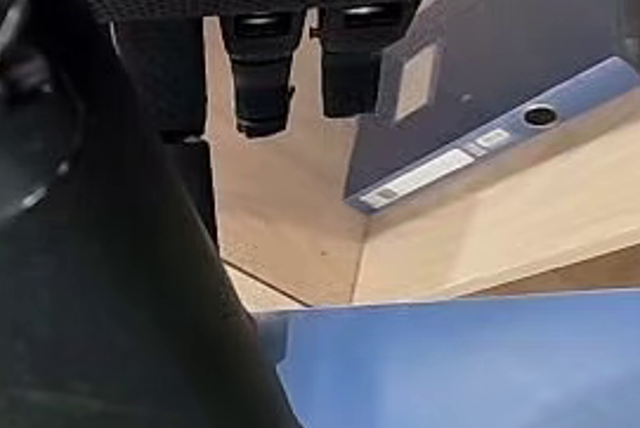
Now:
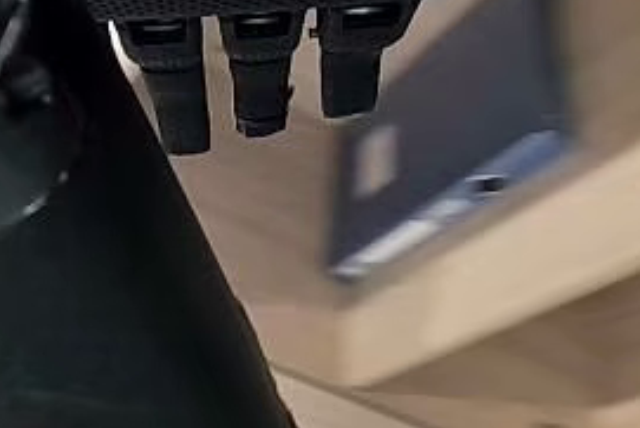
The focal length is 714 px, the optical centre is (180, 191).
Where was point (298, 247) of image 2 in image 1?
[315, 168]
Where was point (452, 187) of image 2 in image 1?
[495, 117]
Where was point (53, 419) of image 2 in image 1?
on the gripper
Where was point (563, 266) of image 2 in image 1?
[611, 211]
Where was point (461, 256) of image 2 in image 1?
[494, 193]
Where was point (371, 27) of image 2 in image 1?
on the gripper
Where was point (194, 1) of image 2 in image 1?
on the gripper
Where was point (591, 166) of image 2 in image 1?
out of view
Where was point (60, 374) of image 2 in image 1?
on the gripper
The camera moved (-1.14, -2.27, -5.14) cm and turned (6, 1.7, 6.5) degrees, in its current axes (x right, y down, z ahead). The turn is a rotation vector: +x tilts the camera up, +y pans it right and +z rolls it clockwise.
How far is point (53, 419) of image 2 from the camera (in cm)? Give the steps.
In image 1: it moves with the camera, so can't triangulate
Estimated depth ≈ 6.5 cm
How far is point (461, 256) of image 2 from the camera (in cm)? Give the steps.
In image 1: (494, 193)
Lens distortion: small
With the camera's turn undone = (494, 193) rotated by (-6, -1.7, -6.5) degrees = (472, 233)
Shift in y = 233 − 256 = -23 px
Pixels from centre = 233 − 191 = 42 px
Depth = (focal length × move down − pixels from centre × move ahead) ÷ shift = (714 × (-2.27) − 42 × (-5.14)) ÷ (-23) = (-1620.78 − (-215.88)) ÷ (-23) = -1404.9 ÷ (-23) = 61.1 cm
